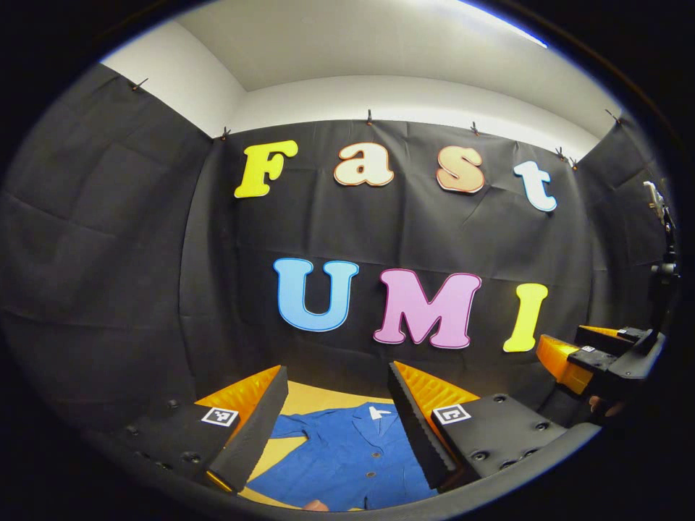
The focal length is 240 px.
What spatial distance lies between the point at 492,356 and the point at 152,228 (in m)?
1.491

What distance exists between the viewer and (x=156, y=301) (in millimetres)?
671

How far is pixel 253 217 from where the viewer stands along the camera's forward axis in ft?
3.224

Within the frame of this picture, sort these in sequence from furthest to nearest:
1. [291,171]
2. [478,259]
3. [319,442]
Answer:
[291,171]
[478,259]
[319,442]

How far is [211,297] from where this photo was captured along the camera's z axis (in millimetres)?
907

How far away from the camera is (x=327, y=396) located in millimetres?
816

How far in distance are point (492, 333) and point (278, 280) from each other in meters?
0.907

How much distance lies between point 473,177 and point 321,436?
1.203m

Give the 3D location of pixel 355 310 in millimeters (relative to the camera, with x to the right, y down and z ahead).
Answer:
(33, 218, 864)

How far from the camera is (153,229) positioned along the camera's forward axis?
0.677 meters

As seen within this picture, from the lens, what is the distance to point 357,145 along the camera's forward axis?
0.931 metres

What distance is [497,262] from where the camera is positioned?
75.5cm

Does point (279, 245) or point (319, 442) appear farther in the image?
point (279, 245)

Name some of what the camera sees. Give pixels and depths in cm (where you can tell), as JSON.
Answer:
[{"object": "blue jacket", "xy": [346, 456]}, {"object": "wooden desk", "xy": [313, 400], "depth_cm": 77.2}]

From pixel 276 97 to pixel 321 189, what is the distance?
107.6 cm

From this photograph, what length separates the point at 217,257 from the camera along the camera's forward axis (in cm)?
95.3

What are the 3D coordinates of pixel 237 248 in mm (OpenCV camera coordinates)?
(-505, -66, 984)
